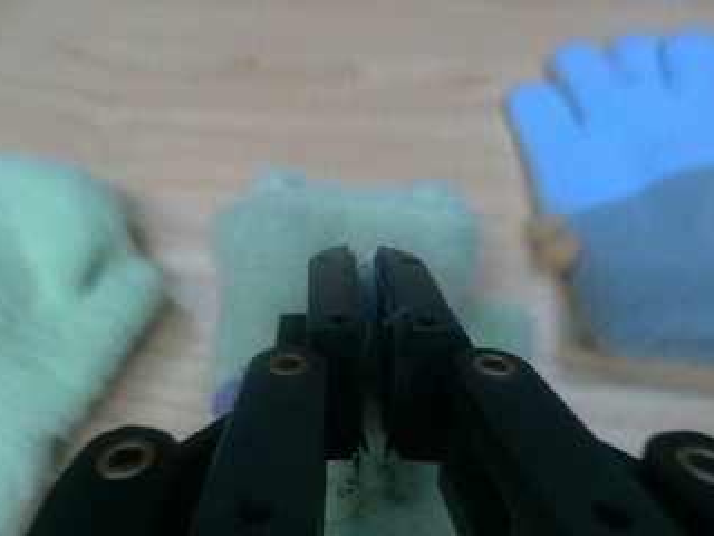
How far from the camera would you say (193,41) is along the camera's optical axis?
0.674 feet

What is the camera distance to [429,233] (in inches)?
4.96

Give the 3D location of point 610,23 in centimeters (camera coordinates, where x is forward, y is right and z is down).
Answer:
(20.5, 10.2, -9.9)

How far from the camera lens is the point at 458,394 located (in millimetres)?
70

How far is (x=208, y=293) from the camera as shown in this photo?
147mm

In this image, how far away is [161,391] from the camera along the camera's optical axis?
0.132 m

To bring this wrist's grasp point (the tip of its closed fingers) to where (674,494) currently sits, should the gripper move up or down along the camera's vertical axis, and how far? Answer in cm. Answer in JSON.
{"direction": "down", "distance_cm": 1.8}

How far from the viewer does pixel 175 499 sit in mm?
51

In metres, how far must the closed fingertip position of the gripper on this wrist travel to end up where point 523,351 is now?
0.055

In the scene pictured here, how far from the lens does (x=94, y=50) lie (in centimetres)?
20.4

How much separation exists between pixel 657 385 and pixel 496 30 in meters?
0.149

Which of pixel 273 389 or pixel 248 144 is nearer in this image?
pixel 273 389

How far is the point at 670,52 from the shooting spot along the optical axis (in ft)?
0.595

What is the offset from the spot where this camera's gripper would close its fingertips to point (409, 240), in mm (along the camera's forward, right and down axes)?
(12, 14, -13)

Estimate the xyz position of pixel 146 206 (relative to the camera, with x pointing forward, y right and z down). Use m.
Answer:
(0.163, -0.073, -0.021)

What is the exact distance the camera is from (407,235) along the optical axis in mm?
125

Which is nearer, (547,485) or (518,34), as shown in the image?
(547,485)

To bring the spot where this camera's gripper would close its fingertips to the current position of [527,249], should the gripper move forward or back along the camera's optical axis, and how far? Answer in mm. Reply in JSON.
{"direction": "forward", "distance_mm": 41}

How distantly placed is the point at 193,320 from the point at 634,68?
17.5cm

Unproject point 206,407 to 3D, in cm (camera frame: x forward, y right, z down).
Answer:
(11.9, -3.8, 3.5)

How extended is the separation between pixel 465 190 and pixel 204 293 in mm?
91

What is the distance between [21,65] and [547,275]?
0.752 ft

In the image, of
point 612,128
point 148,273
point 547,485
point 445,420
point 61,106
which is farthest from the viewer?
point 61,106

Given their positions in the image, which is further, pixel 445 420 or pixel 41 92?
pixel 41 92

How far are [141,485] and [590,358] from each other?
4.82 inches

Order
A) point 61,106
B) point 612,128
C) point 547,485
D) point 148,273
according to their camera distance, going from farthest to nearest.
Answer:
point 61,106, point 612,128, point 148,273, point 547,485
